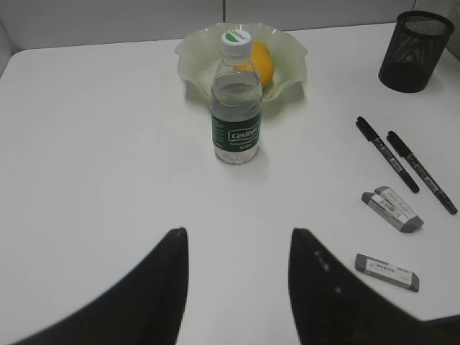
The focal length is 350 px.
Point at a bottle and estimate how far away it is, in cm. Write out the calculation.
Pixel: (237, 86)
Opposite edges: (211, 96), (261, 96)
Apparent size = 261 - 211 = 50 px
Real size ≈ 5.7 cm
Distance = focal length × real size / apparent size = 350 × 5.7 / 50 = 39.9 cm
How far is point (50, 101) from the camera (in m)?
0.558
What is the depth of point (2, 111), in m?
0.542
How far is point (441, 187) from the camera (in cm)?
44.7
